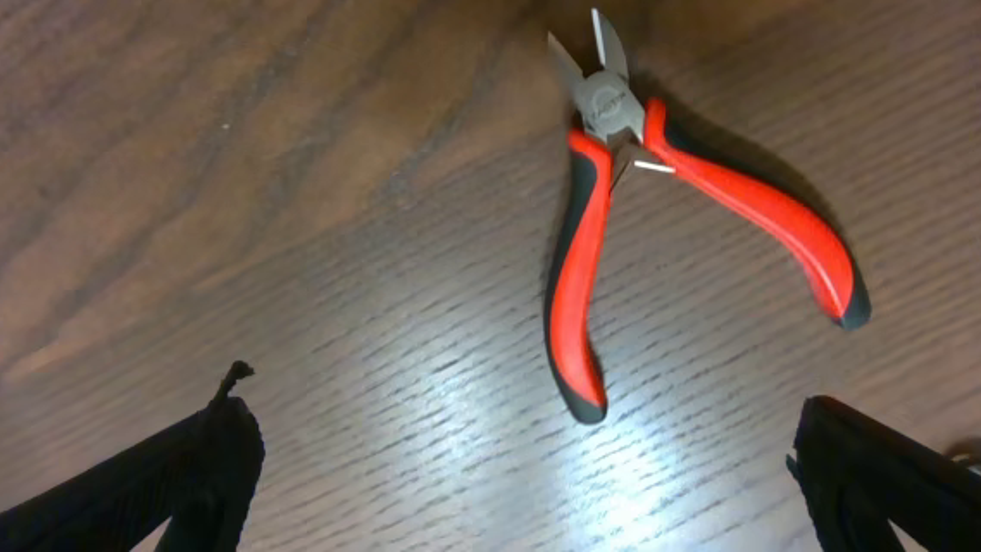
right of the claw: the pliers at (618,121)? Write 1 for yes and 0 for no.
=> 1
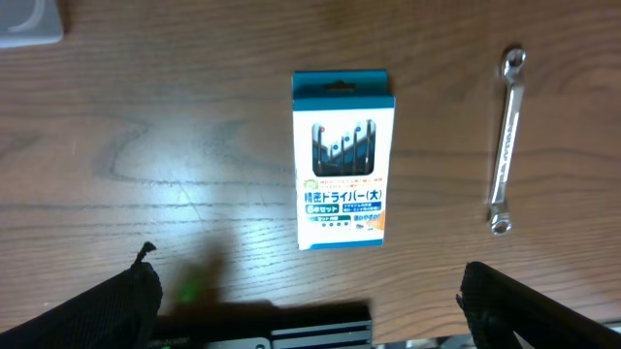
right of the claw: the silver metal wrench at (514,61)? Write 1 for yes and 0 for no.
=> 1
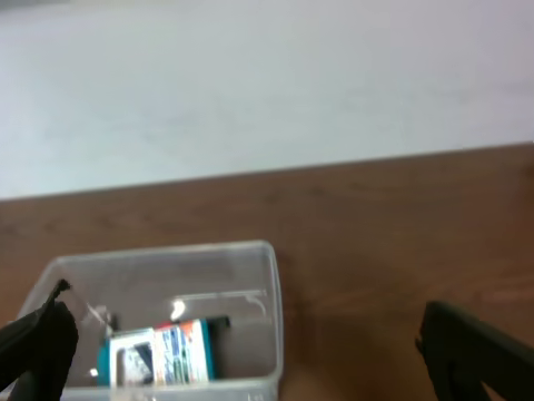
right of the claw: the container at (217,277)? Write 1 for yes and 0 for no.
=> 0
